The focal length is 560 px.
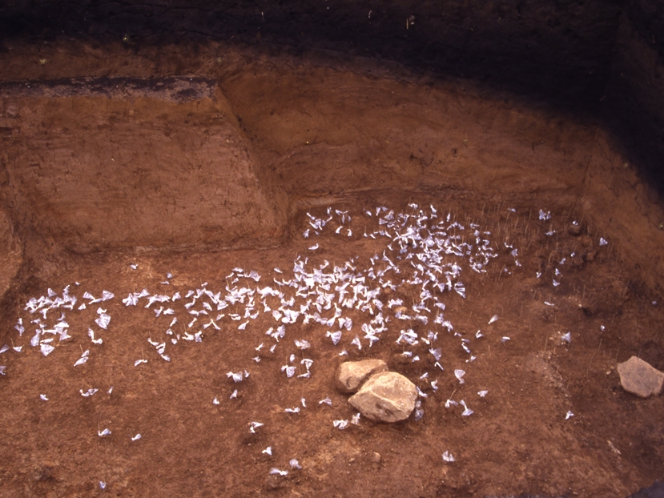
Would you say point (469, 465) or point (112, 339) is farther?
point (112, 339)

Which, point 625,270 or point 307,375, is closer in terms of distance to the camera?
point 307,375

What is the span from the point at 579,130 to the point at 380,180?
78.1 inches

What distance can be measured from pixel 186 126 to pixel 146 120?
34 cm

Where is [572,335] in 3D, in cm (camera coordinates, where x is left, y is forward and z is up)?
(-197, 464, -71)

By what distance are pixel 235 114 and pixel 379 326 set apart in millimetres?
2362

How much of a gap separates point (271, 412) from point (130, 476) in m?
0.99

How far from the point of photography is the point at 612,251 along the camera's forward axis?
17.3ft

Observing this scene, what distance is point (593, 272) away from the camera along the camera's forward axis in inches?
204

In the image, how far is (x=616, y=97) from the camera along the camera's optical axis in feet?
16.8

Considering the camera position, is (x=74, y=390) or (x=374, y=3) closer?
(x=74, y=390)

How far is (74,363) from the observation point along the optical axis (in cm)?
424

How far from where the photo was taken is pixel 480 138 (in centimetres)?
557

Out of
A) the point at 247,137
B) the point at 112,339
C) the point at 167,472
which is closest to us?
the point at 167,472

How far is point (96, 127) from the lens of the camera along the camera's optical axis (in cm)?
487

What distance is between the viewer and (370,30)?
504 centimetres

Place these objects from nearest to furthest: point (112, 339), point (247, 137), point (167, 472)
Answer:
point (167, 472) → point (112, 339) → point (247, 137)

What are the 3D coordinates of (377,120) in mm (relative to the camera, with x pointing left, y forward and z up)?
(-449, 5534, 1266)

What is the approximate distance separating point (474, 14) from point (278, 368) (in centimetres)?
346

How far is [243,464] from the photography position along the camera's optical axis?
12.0 ft

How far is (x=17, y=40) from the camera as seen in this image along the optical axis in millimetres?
4715

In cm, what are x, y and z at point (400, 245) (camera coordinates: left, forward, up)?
(-65, 538, 3)

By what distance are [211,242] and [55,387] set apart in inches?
73.1
